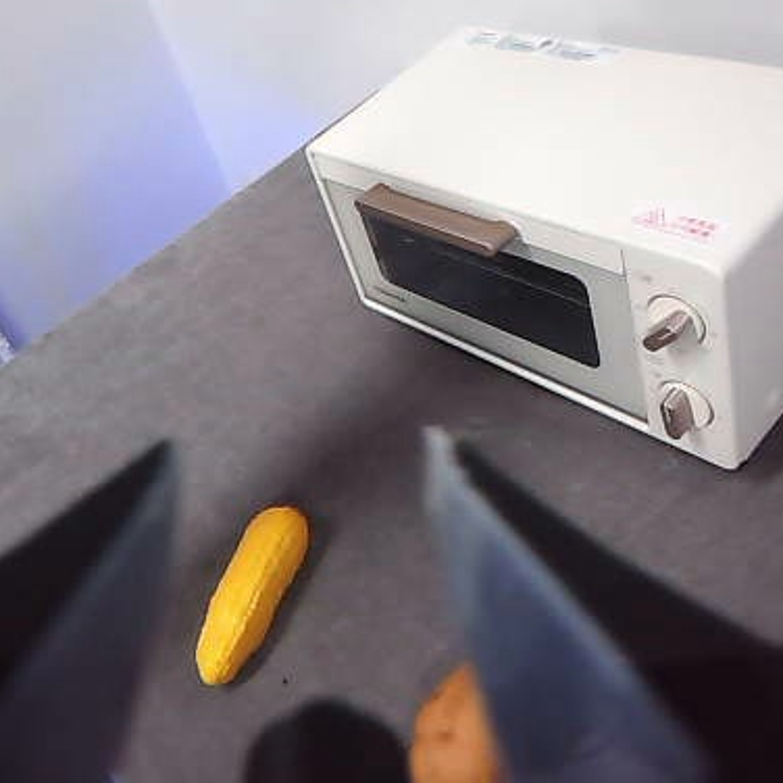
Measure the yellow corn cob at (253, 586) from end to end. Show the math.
Real span ≈ 13.0 cm
Opposite edges: (206, 683), (291, 509)
Span in the image = √((291 - 206)² + (683 - 509)²) = 194 px
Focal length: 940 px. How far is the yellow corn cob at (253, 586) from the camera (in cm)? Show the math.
Depth = focal length · real span / span in the image = 940 · 13.0 / 194 = 63.0 cm
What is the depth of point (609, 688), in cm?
7.9
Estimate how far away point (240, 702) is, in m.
0.629
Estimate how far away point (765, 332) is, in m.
0.581
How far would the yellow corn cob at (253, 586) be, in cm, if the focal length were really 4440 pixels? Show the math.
Depth = focal length · real span / span in the image = 4440 · 13.0 / 194 = 297.5 cm
